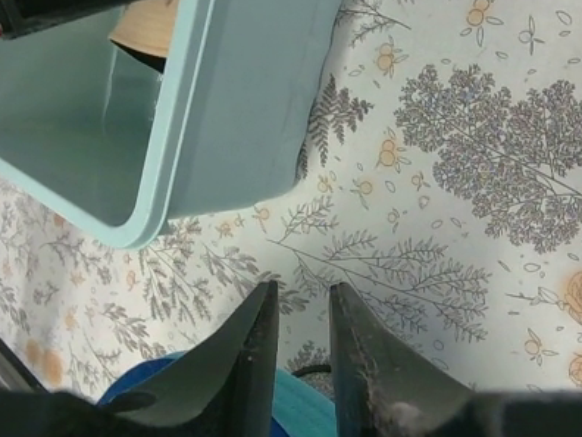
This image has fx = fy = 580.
From the look of it, point (545, 128) is 303 mm from the camera.
The image puts point (121, 295) at a depth of 540 mm.
Relative to the camera, point (269, 180) sits at a depth of 372 mm.
